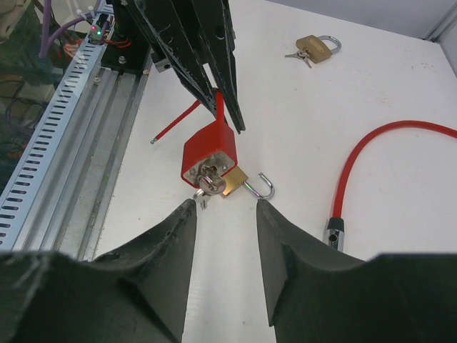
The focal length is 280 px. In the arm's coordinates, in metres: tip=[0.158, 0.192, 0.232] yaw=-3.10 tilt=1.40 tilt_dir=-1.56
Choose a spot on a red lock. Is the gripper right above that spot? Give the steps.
Red lock: at (211, 148)
Spot straight below the gripper: (193, 276)
Offset right in the picture ≈ -0.011 m (measured parallel to the ground, though from here the point appears right of the landing spot)
Offset up in the picture ≈ 0.029 m
Picture right, in the arm's axes = (cos(yaw), sin(yaw)) = (cos(-3.10), sin(-3.10)) = (-0.999, -0.042)
Picture up, in the arm's axes = (-sin(yaw), cos(yaw)) = (0.042, -0.999)
Move = offset right × picture right + offset up × picture up = -0.011 × (-0.999, -0.042) + 0.029 × (0.042, -0.999) = (0.012, -0.029) m
Goal = tip + move = (0.158, 0.192) + (0.012, -0.029) = (0.170, 0.163) m
Length of the move = √(0.012² + (-0.029)²) = 0.031 m
Lined up (within 0.02 m)? 0.031 ≥ 0.02, so no
